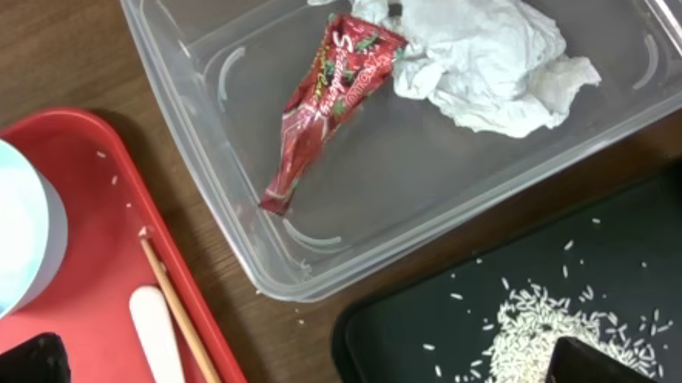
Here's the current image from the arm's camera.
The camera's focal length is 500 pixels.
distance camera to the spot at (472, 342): 12.3 inches
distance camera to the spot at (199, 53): 12.9 inches
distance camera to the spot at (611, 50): 13.5 inches
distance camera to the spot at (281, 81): 13.1 inches
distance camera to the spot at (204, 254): 12.5 inches
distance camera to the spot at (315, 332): 12.3 inches
